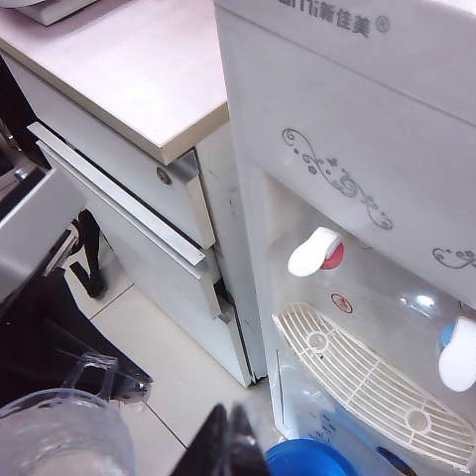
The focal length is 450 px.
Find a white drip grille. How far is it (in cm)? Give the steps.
Pixel: (370, 381)
Endpoints: (355, 415), (392, 366)
Apparent size = √((392 - 355)² + (415 - 366)²) = 61 px
Physical size ≈ 6.2 cm
Depth = focal length · physical size / apparent size = 450 · 6.2 / 61 = 45.7 cm
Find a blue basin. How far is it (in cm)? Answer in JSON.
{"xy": [309, 461], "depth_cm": 79.6}
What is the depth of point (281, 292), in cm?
46.7
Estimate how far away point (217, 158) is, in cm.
48.3
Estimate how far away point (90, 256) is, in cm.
126.8
